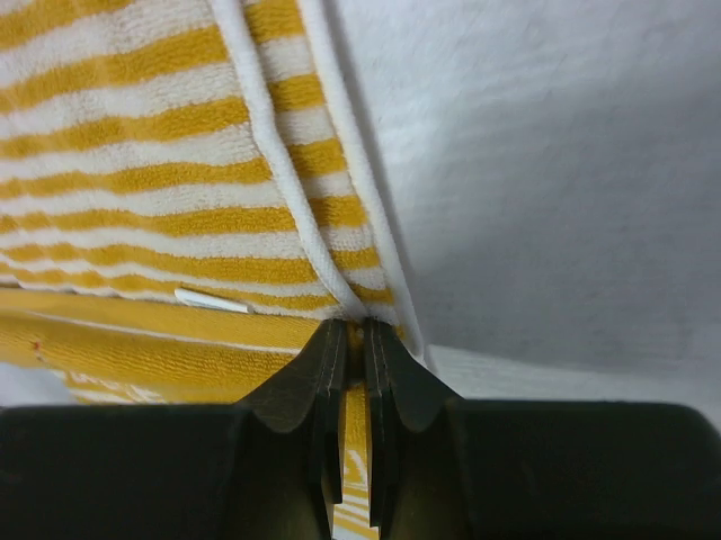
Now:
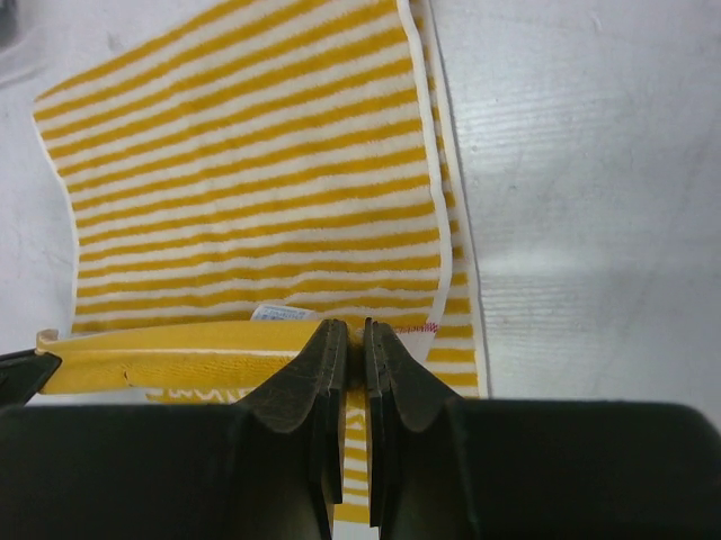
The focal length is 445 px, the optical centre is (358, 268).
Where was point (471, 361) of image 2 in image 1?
hidden
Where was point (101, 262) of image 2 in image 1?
out of view
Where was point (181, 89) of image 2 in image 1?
out of view
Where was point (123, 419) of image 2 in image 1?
on the gripper
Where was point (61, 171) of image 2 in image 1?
out of view
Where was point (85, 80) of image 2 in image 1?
out of view
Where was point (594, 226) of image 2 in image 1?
out of view
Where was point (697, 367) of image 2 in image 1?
out of view
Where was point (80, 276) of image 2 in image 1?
out of view
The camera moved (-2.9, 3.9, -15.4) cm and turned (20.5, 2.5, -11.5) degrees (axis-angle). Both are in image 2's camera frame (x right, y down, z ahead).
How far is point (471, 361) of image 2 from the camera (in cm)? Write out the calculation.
In image 1: hidden, so can't triangulate
Depth ≈ 26.5 cm
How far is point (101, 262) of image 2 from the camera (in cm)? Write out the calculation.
In image 1: out of view, so can't triangulate
Depth ≈ 42.1 cm
